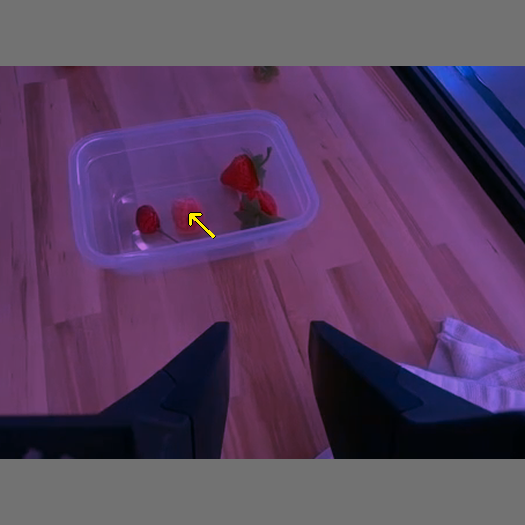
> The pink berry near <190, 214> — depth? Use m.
roughly 0.309 metres
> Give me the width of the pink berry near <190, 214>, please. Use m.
roughly 0.026 metres
